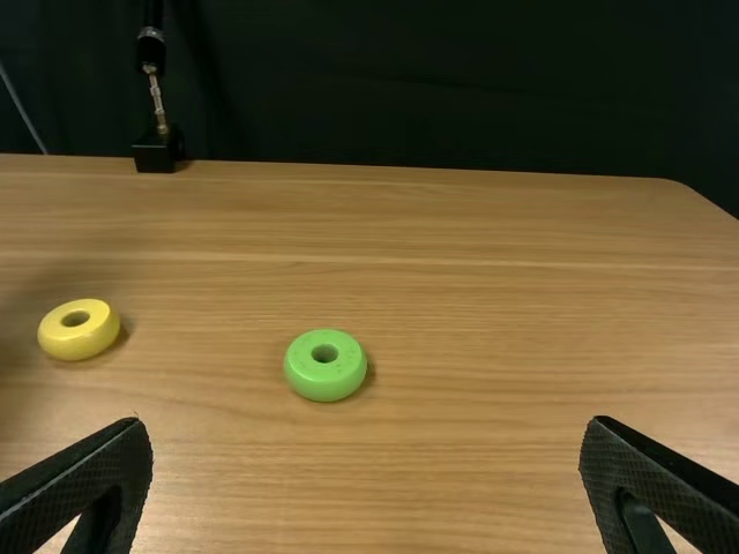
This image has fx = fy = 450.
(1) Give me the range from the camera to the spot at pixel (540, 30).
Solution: 56.9 cm
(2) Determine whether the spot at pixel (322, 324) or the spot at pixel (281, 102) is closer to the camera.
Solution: the spot at pixel (322, 324)
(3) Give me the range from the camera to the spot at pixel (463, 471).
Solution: 24.8 cm
